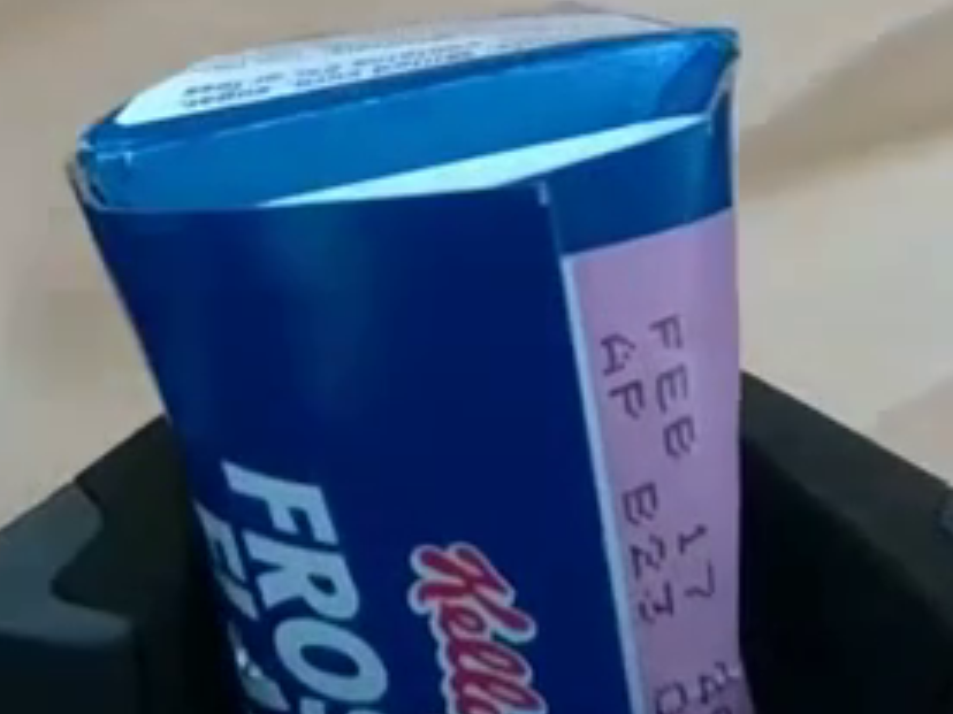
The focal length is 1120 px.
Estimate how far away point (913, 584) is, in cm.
6.2
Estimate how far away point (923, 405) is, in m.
0.274
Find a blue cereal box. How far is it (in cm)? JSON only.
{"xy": [416, 208], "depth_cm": 5.4}
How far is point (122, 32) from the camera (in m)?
0.240
